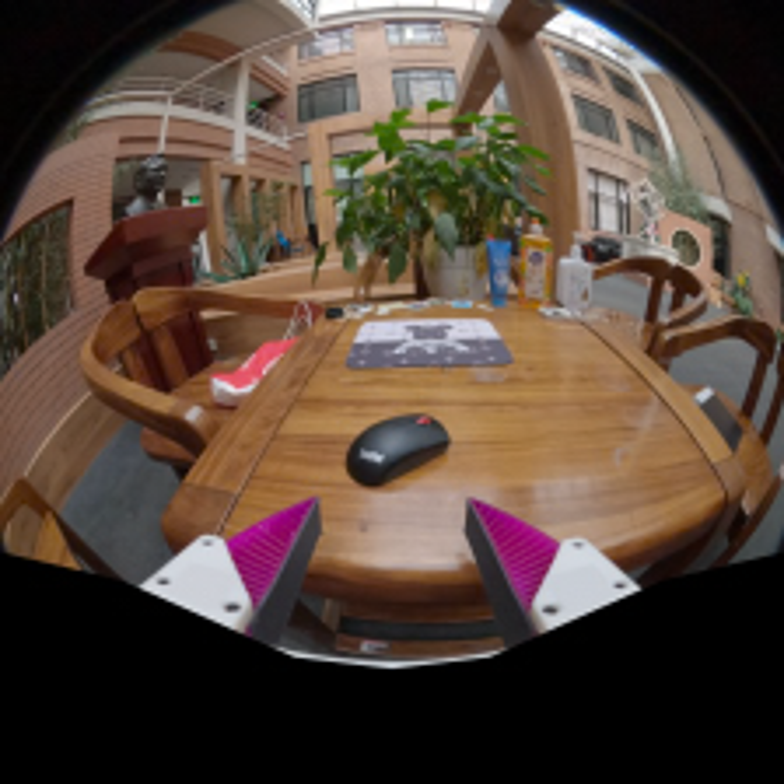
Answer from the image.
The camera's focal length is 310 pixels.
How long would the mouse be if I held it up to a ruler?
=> about 3.7 inches
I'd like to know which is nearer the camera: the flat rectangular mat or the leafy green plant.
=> the flat rectangular mat
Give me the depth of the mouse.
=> about 10.2 inches
